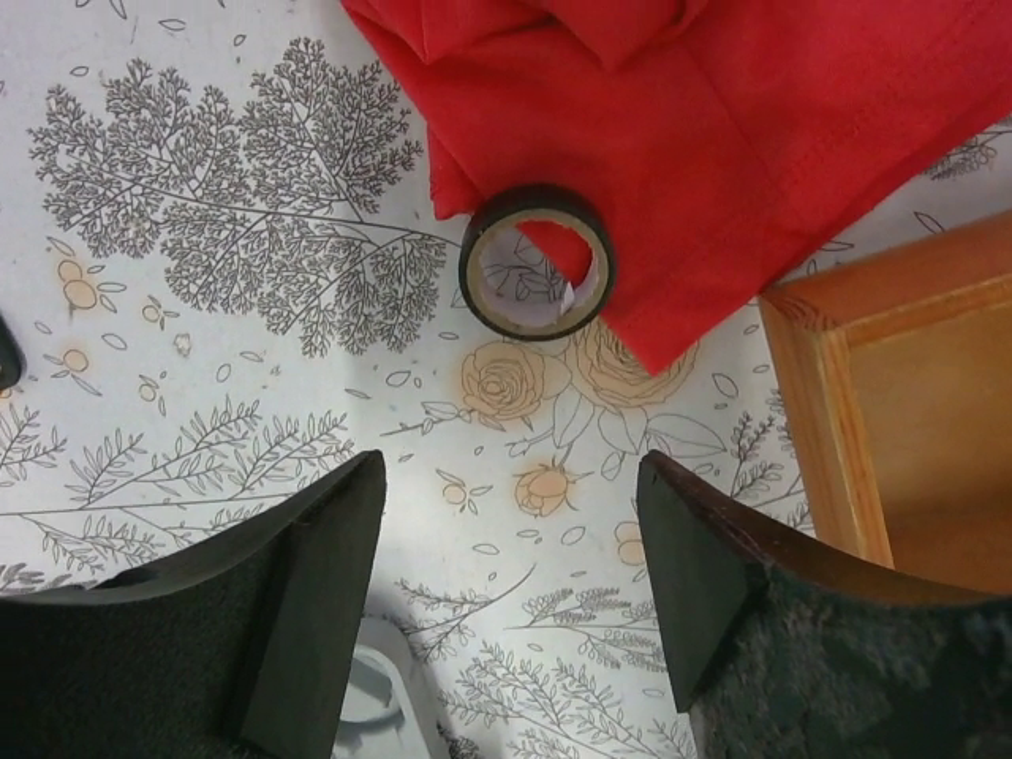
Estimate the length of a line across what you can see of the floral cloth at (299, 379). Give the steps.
Real span: about 25.0 cm
Edges: (26, 379), (774, 379)
Span in the image = 774 - 26 = 748 px
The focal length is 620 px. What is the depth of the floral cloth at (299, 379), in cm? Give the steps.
Distance from the camera = focal length * real span / span in the image = 620 * 25.0 / 748 = 20.7 cm
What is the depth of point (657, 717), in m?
0.23
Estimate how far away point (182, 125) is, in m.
0.18
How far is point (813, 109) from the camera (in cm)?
14.9
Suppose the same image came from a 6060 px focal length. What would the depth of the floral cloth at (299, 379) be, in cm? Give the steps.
Distance from the camera = focal length * real span / span in the image = 6060 * 25.0 / 748 = 202.5 cm
